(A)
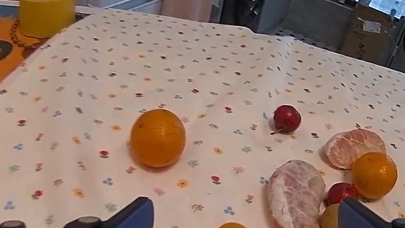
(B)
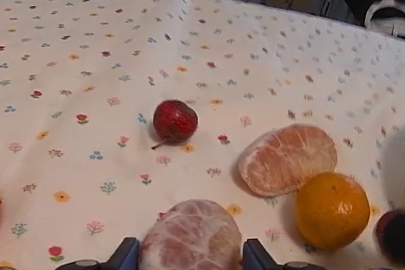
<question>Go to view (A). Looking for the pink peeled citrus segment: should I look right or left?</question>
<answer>right</answer>
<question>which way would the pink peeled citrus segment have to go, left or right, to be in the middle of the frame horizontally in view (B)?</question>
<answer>left</answer>
